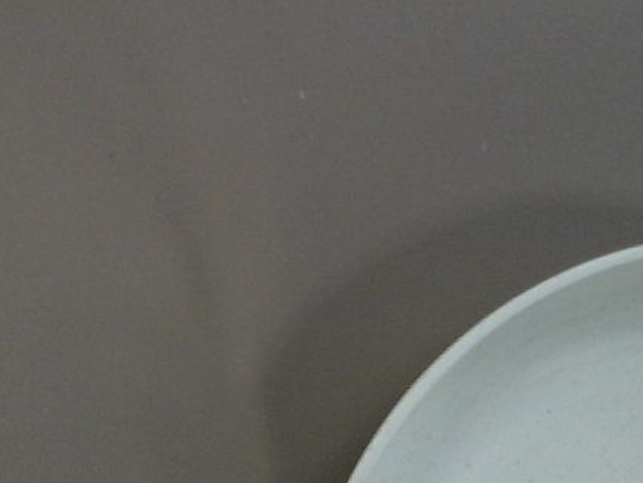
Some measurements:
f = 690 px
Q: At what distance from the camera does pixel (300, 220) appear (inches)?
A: 6.8 inches
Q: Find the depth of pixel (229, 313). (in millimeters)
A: 169 millimeters
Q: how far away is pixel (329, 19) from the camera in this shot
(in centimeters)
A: 17.8 centimeters
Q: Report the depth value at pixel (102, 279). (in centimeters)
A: 16.5 centimeters
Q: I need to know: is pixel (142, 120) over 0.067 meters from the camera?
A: Yes
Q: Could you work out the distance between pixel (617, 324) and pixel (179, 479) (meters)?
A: 0.116 meters
